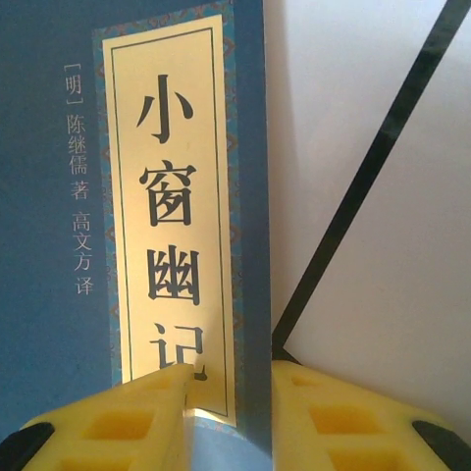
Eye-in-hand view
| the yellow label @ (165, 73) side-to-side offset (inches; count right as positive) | -0.6 |
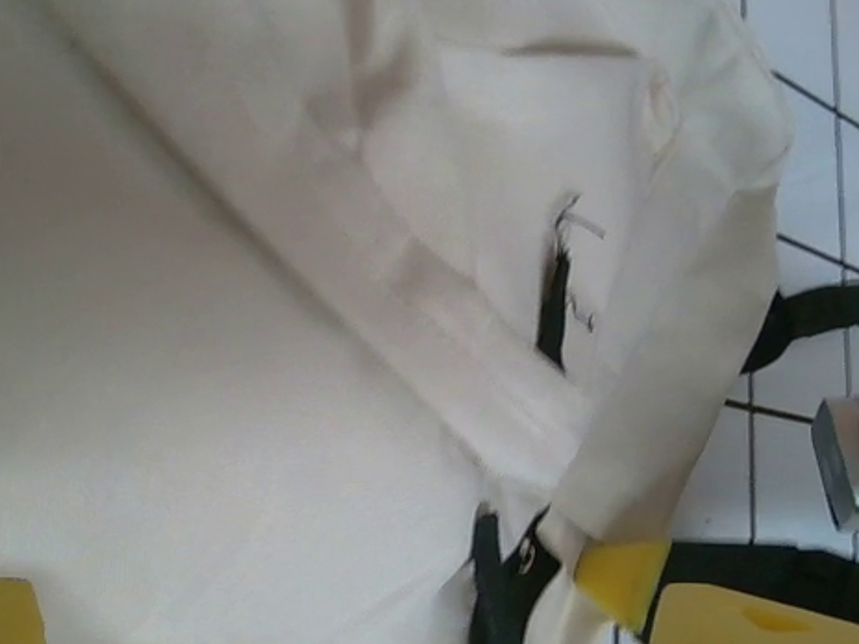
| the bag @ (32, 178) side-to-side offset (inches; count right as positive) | -3.0 |
